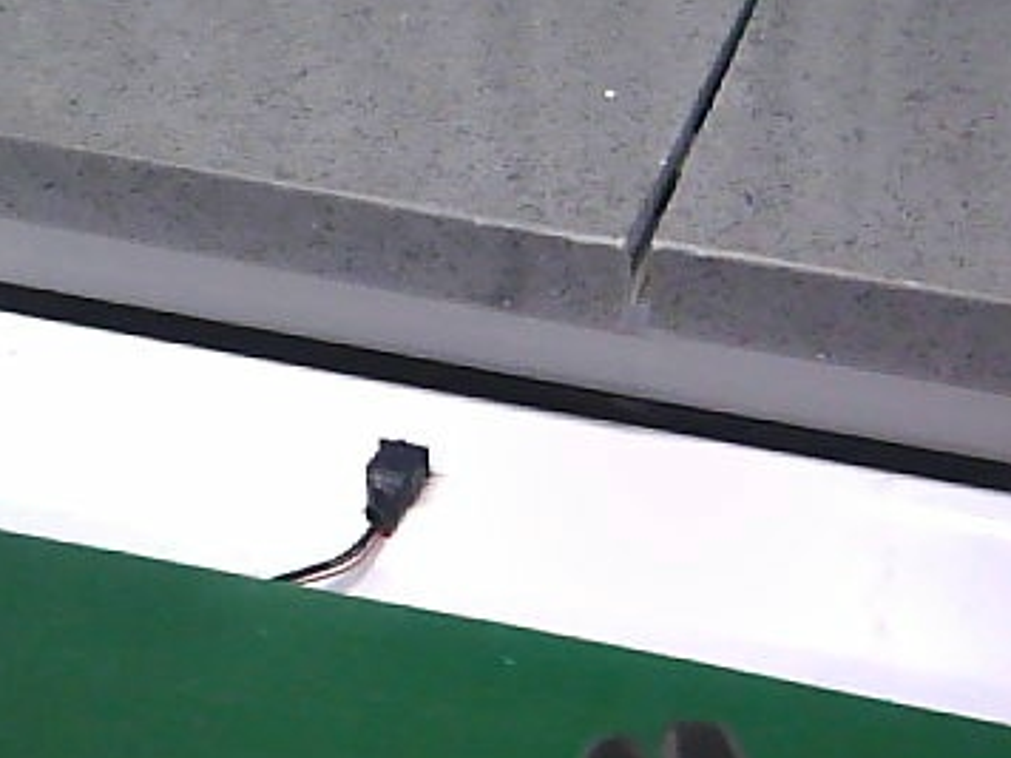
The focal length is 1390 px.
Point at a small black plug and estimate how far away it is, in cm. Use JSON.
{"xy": [399, 472], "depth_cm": 53.3}
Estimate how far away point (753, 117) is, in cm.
58.0
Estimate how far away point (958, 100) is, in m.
0.60
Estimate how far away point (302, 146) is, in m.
0.55
